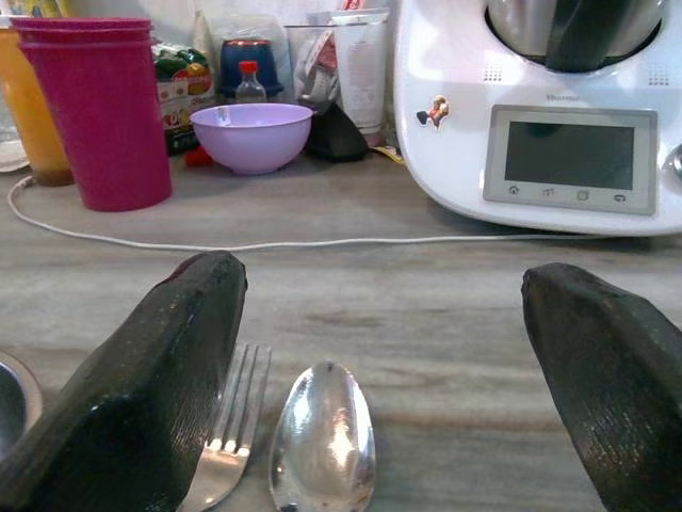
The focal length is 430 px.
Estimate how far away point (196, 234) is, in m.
0.365
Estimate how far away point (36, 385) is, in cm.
16.8
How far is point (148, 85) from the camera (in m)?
0.388
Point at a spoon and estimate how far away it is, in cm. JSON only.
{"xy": [321, 437], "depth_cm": 16.7}
